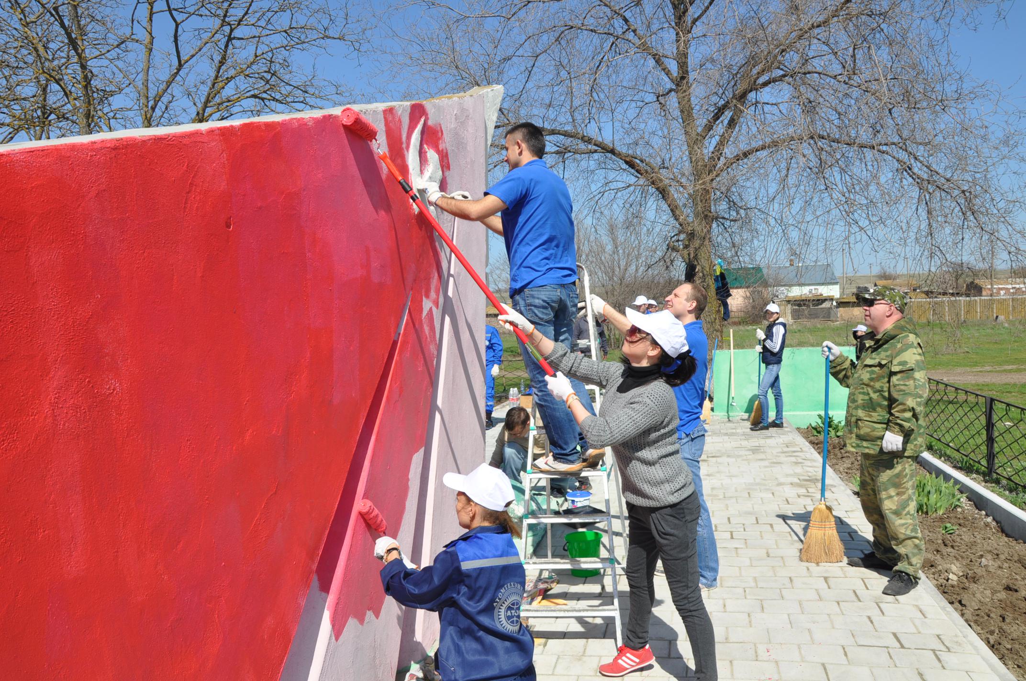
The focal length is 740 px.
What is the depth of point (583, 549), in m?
5.40
